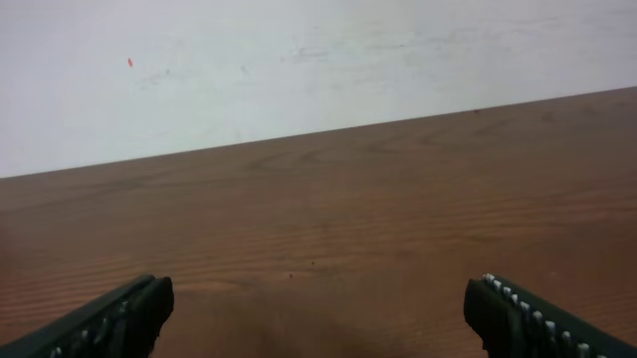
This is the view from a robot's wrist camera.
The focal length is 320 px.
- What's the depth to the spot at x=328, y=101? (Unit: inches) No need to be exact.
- about 23 in
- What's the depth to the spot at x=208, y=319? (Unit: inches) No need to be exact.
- about 11 in
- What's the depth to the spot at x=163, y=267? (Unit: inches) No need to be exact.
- about 13 in
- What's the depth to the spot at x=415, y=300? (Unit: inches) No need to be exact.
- about 11 in
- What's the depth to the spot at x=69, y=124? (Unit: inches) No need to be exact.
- about 21 in
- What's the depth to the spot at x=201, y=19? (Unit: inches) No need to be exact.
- about 19 in
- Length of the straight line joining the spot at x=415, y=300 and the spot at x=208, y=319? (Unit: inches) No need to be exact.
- about 7 in
